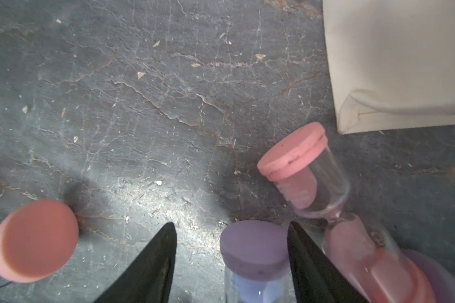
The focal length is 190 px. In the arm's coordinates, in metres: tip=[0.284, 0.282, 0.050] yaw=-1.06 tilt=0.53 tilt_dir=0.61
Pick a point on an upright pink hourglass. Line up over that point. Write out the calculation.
Upright pink hourglass: pixel (33, 241)
Spot straight below the gripper: (237, 212)
Error right in the picture ≈ -0.119 m
Error up in the picture ≈ -0.010 m
Picture right, in the arm's axes = (cos(yaw), sin(yaw)) = (cos(-1.06), sin(-1.06)) = (0.489, -0.872)
Picture up, in the arm's axes = (-sin(yaw), cos(yaw)) = (0.872, 0.489)
Move = error right · picture right + error up · picture up = -0.119 · (0.489, -0.872) + (-0.010) · (0.872, 0.489) = (-0.067, 0.099) m
New position = tip + move = (0.284, 0.282) + (-0.067, 0.099) = (0.217, 0.381) m
Distance to move = √((-0.067)² + 0.099²) = 0.120 m
Lined up already (within 0.02 m)? 0.120 ≥ 0.02, so no
